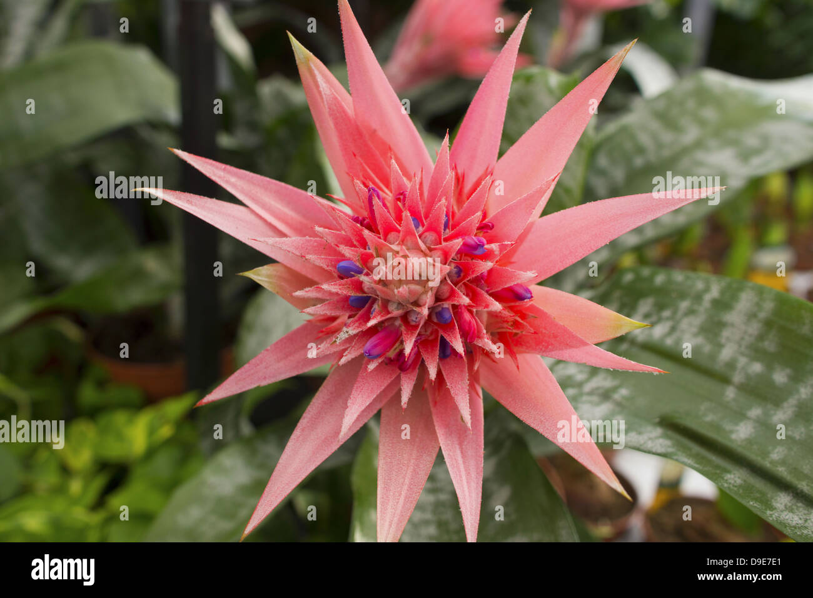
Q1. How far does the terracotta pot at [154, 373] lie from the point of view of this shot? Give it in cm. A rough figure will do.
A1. about 67 cm

